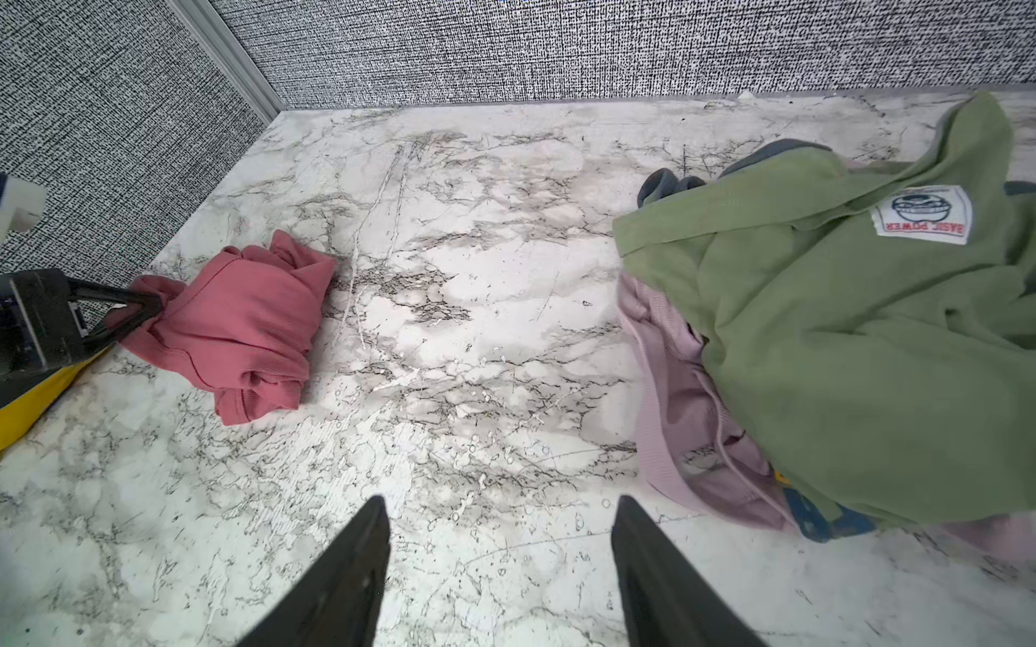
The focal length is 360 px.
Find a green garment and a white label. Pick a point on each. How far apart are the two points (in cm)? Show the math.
Green garment: at (868, 360), depth ≈ 16.3 cm
White label: at (922, 212), depth ≈ 19.5 cm
Difference across the image ≈ 9.3 cm
Depth difference = 19.5 - 16.3 = 3.2 cm
Straight-line distance = sqrt(difference across the image^2 + depth difference^2) = sqrt(9.3^2 + 3.2^2) = 9.8 cm
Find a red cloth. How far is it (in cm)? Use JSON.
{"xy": [235, 327], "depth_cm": 33.4}
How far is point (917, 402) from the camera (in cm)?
15.6
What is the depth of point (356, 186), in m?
0.51
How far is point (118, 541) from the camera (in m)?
0.34
